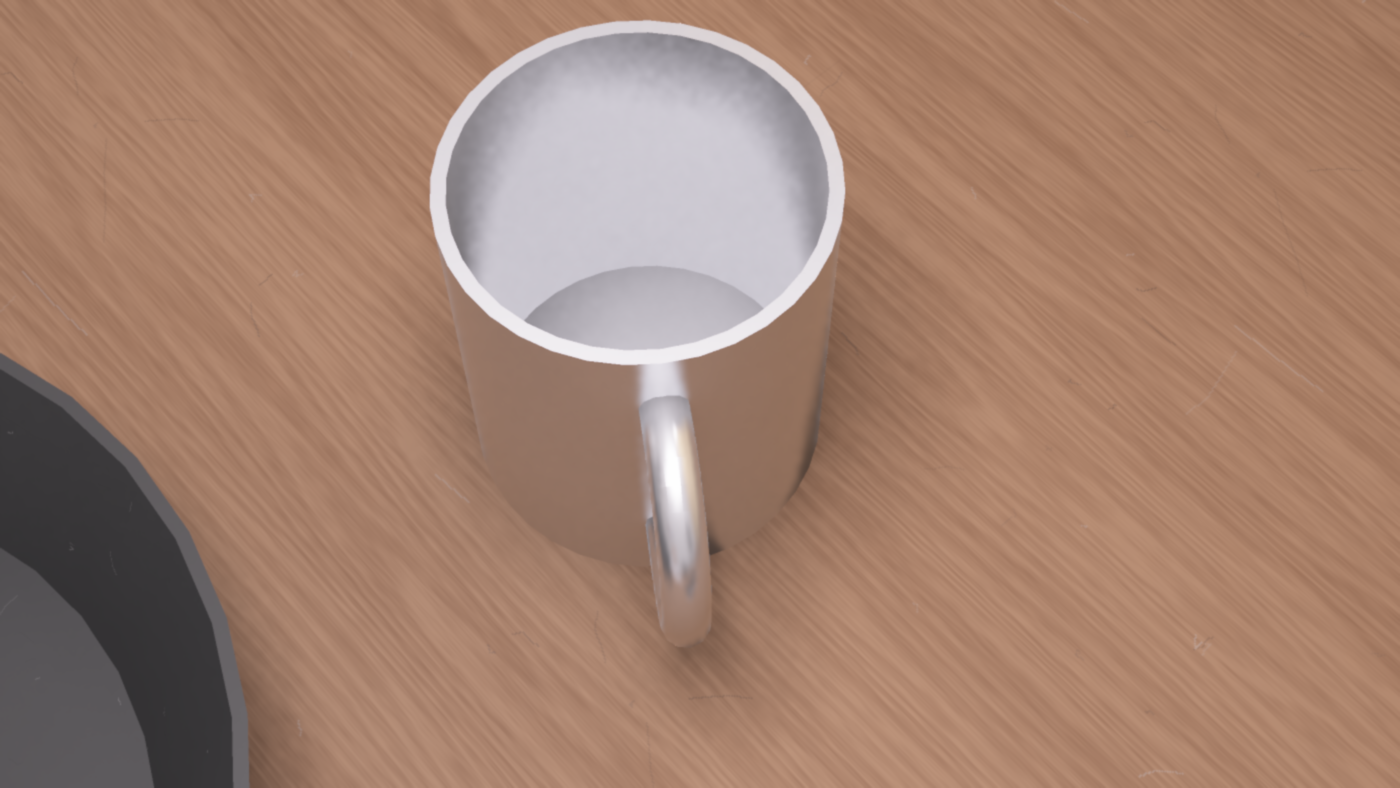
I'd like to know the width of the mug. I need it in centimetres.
7.7

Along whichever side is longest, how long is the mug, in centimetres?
11.9

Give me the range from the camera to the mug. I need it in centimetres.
47.3

